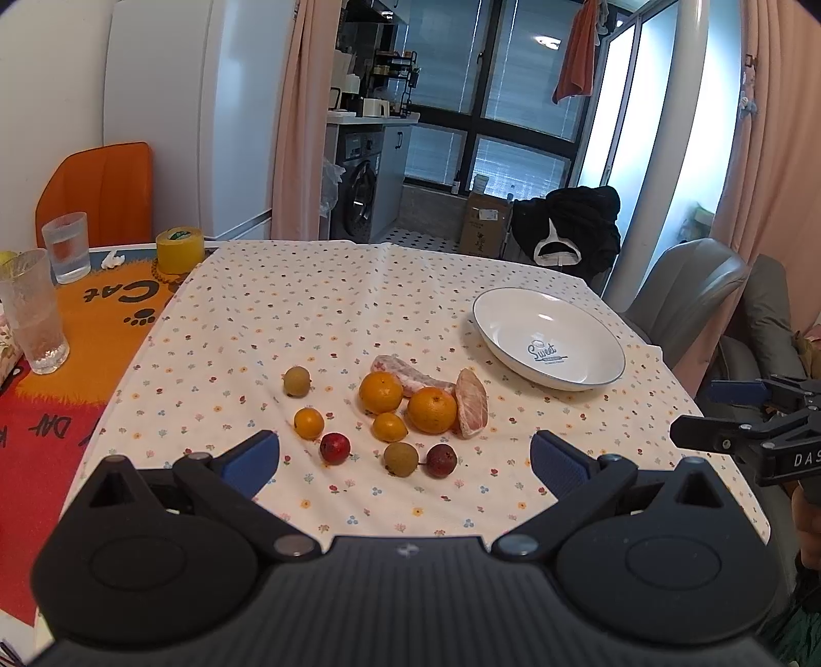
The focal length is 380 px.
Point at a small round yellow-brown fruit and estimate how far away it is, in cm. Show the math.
Position in the image: (297, 378)
Edge pixels: (296, 366), (296, 397)
Size in pixels = 397 - 366 = 31 px
Physical size ≈ 2.9 cm
Distance = focal length · physical size / size in pixels = 380 · 2.9 / 31 = 35.5 cm
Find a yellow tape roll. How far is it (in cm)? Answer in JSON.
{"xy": [180, 246], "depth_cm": 48.2}
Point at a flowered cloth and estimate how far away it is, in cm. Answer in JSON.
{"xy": [263, 309], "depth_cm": 45.0}
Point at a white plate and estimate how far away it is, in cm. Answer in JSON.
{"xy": [545, 339], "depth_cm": 49.3}
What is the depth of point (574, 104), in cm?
221.2
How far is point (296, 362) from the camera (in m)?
0.382
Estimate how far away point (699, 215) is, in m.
1.110
